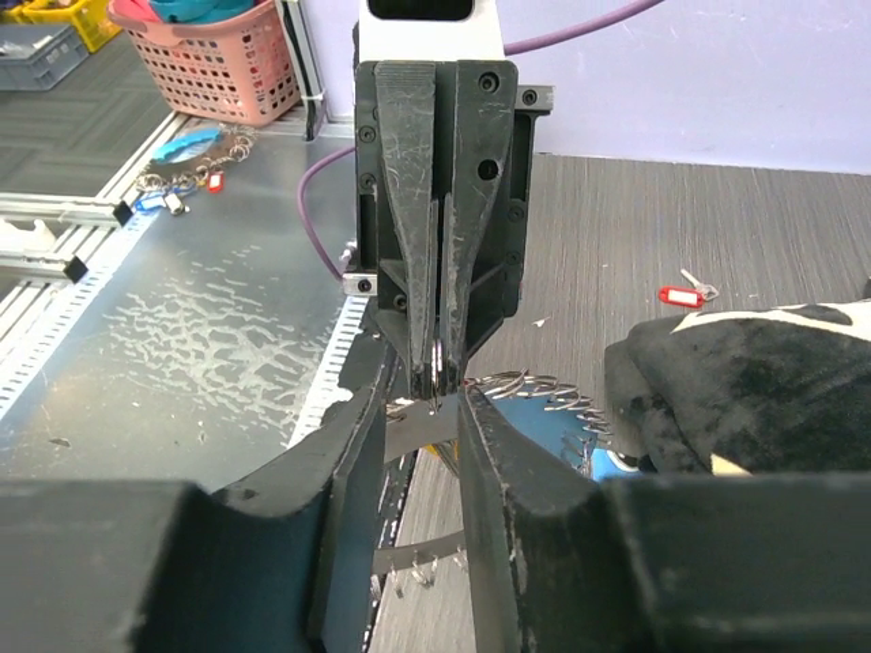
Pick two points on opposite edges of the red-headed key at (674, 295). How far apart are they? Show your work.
Real size ≈ 5.0 cm
Endpoints: (659, 292), (704, 301)
Size in the image = √((704 - 659)² + (301 - 292)²) = 46 px
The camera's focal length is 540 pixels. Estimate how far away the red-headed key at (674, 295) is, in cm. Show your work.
Depth = focal length × real size / size in the image = 540 × 5.0 / 46 = 58.7 cm
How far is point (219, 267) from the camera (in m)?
0.703
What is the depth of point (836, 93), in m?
0.693
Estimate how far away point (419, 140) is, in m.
0.189
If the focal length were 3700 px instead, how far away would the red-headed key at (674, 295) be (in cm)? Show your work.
Depth = focal length × real size / size in the image = 3700 × 5.0 / 46 = 402.2 cm
